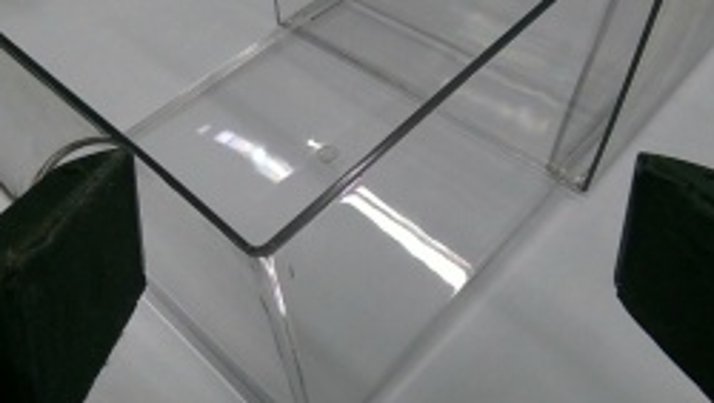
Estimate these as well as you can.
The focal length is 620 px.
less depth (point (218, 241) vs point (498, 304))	Point (218, 241)
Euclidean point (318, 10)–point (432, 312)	15.7 cm
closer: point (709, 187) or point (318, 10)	Point (709, 187)
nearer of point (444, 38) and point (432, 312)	Point (432, 312)
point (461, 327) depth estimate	18.9 cm
